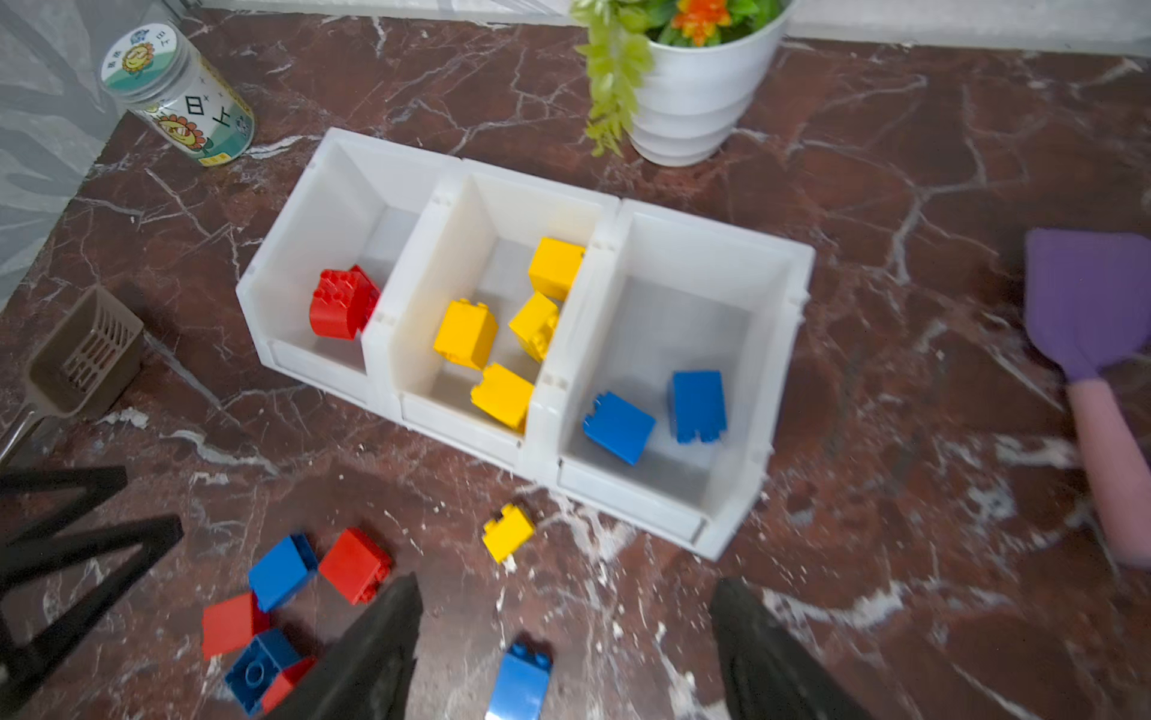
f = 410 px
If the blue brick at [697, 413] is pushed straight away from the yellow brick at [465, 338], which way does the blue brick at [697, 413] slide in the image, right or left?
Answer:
Right.
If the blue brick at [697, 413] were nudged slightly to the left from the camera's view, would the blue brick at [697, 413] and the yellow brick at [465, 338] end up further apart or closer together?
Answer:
Closer together.
